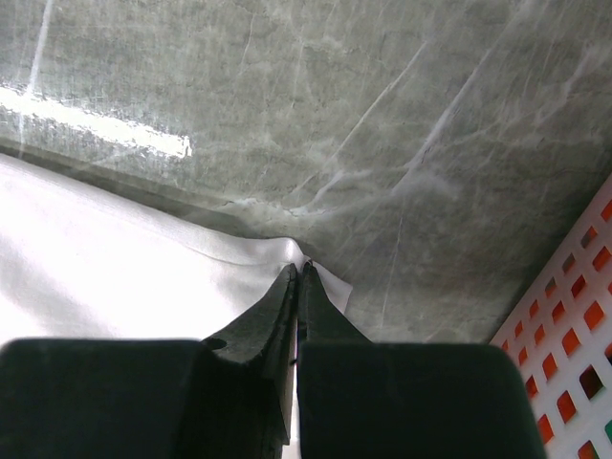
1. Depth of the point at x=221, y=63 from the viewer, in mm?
Depth: 112 millimeters.
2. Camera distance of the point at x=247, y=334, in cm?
Maybe 8.2 centimeters.
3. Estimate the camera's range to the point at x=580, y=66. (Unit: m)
I'd say 0.112 meters.
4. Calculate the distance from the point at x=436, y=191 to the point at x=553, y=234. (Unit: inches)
It's about 2.0 inches.
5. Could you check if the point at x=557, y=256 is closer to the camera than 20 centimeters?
yes
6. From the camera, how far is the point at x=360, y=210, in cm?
Looks like 13.8 centimeters.
